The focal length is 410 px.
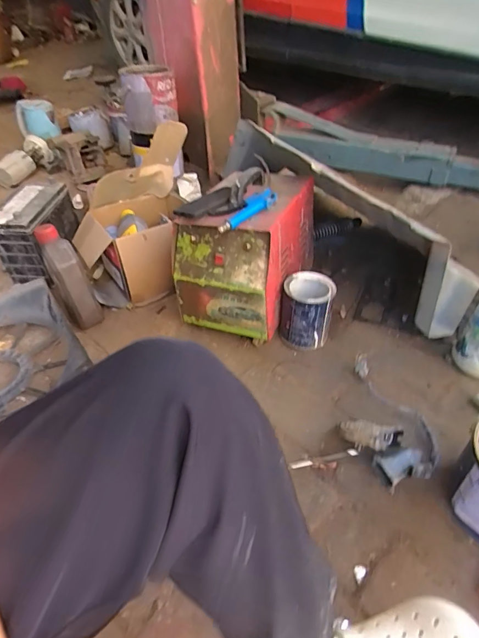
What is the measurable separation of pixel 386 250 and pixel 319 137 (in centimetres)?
56.8

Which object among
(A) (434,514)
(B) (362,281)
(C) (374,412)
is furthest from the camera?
(B) (362,281)

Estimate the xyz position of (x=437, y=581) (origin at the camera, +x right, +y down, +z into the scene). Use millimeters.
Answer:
(282, 373, 584)

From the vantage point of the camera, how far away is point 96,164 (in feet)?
5.036

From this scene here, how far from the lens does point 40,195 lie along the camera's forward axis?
111.2cm

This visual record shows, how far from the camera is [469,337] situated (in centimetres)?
78.9

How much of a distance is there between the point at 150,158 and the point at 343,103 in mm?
1011

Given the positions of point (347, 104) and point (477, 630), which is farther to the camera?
point (347, 104)

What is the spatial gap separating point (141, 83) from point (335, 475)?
1156 millimetres

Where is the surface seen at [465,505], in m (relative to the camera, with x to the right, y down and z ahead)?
(0.326, 0.269, 0.592)

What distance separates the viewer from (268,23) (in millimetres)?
1812

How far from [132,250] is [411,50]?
105.2 cm

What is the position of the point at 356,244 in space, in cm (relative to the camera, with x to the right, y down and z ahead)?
(33.8, -21.6, 118.9)

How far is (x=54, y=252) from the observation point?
0.891 meters

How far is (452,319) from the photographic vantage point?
93.2cm

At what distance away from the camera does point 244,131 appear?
45.10 inches

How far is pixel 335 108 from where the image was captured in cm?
185.9

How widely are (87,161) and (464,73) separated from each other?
1.282 m

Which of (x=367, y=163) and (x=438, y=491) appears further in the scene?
(x=367, y=163)

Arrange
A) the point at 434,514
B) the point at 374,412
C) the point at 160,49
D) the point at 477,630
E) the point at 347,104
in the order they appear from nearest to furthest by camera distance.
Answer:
1. the point at 477,630
2. the point at 434,514
3. the point at 374,412
4. the point at 160,49
5. the point at 347,104

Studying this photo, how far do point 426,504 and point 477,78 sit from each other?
1.209 metres

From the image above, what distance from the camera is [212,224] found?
2.695 ft

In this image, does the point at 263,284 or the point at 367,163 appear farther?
the point at 367,163
